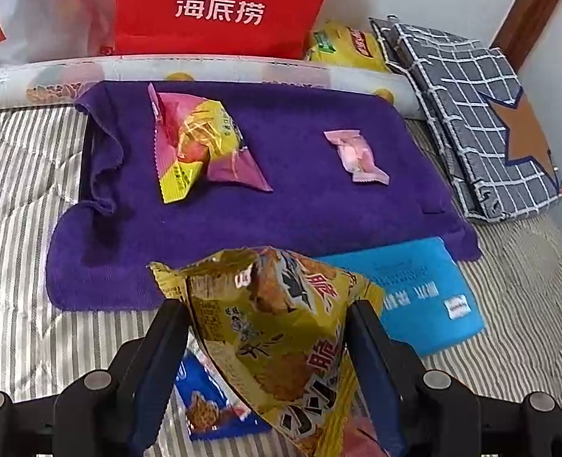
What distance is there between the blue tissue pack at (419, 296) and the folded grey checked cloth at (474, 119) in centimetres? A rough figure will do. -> 34 cm or so.
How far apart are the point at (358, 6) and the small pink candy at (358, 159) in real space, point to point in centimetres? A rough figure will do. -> That's roughly 31 cm.
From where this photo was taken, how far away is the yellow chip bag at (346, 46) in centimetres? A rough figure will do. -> It's 47 cm away.
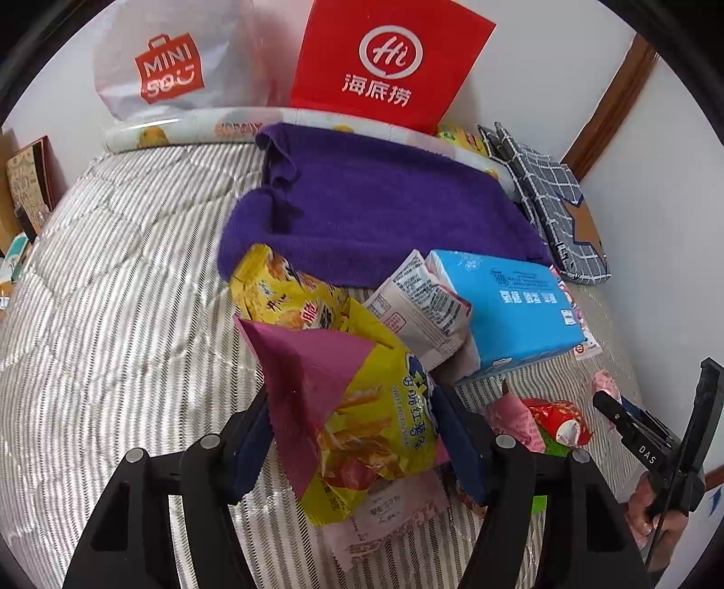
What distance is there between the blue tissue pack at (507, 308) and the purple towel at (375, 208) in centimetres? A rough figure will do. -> 17 cm or so.
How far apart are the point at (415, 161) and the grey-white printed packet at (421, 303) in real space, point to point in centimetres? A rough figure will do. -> That's roughly 26 cm.
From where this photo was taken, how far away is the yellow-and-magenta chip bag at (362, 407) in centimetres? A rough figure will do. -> It's 9 cm away.
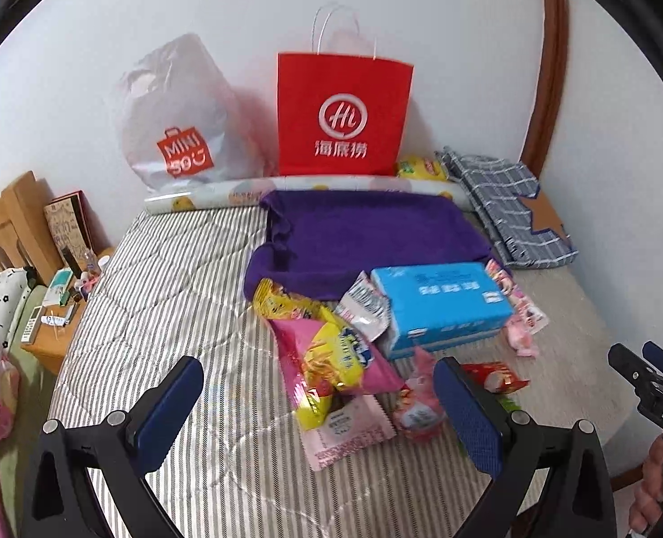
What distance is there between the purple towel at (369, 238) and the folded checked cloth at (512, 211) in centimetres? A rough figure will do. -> 34 cm or so.
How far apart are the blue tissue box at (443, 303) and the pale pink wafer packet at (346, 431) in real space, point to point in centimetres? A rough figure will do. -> That's roughly 15 cm.
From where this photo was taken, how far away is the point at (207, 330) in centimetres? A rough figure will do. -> It's 28 cm away.
